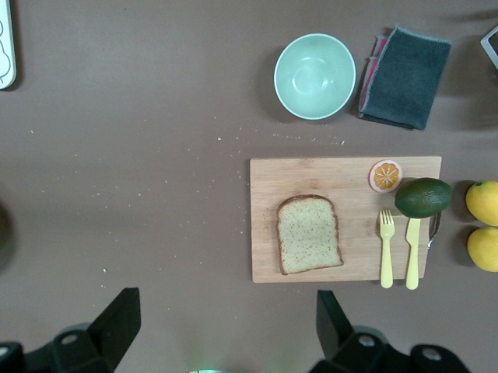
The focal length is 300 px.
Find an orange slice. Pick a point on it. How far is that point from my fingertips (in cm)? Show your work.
Where the fingertips would meet: at (231, 297), depth ≈ 16.4 cm
Orange slice: at (386, 172), depth ≈ 51.5 cm
Forward = object depth - fingertip depth = 51.5 - 16.4 = 35.1 cm
Right of the fingertips ≈ 24.3 cm
Down from the fingertips ≈ -8.5 cm
Distance = sqrt(forward^2 + right^2 + down^2) = sqrt(35.1^2 + 24.3^2 + (-8.5)^2) = 43.5 cm
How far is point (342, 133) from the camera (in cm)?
51.3
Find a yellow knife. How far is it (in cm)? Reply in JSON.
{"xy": [414, 223], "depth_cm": 54.1}
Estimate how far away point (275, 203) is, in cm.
53.2
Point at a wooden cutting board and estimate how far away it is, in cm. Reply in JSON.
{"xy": [339, 179], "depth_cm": 52.2}
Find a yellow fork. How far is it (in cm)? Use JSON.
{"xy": [386, 221], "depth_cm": 53.3}
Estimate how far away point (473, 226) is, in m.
0.56
